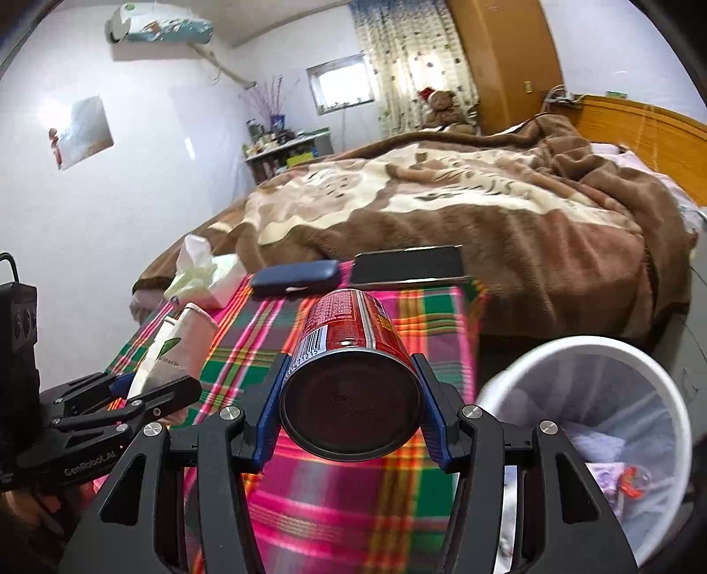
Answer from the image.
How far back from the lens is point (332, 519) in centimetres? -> 14.3 cm.
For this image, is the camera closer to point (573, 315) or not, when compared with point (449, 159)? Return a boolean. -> True
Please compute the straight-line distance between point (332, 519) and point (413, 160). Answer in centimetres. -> 133.4 cm.
